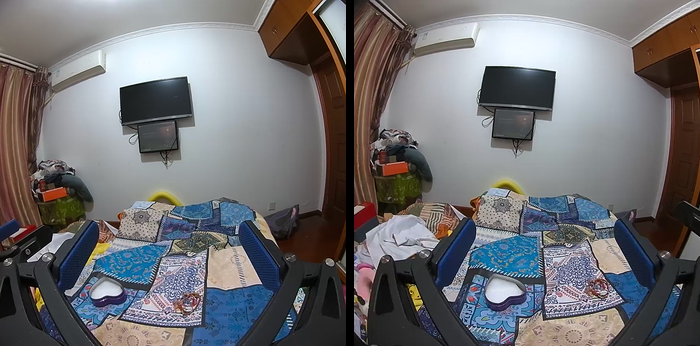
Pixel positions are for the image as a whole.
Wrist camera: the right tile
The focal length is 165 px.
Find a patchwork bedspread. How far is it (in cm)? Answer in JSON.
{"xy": [565, 257], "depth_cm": 47.8}
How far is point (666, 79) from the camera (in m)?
1.464
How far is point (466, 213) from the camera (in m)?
1.044
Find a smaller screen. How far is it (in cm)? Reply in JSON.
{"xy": [513, 124], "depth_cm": 150.1}
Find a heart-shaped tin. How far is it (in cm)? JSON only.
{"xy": [505, 292], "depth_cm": 29.9}
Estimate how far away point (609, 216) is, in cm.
91.8
